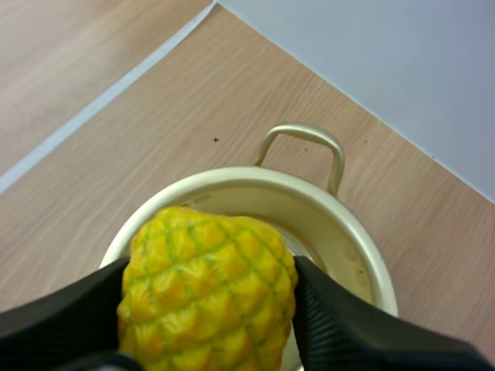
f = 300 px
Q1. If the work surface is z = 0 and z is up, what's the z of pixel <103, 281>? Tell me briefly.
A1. Its height is 14.1 centimetres.

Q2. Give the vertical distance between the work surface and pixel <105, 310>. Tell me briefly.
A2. Its height is 13.7 centimetres.

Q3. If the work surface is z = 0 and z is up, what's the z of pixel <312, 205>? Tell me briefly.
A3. It's 7.2 centimetres up.

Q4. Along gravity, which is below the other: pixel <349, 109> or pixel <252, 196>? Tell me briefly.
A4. Pixel <349, 109> is lower.

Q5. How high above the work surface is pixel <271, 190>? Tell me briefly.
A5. Its height is 6.9 centimetres.

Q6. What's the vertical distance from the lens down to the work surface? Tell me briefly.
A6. The camera is at 24.0 centimetres.

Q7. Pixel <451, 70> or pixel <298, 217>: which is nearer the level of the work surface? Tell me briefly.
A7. It's pixel <451, 70>.

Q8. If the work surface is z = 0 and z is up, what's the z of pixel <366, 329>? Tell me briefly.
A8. It's 17.0 centimetres up.

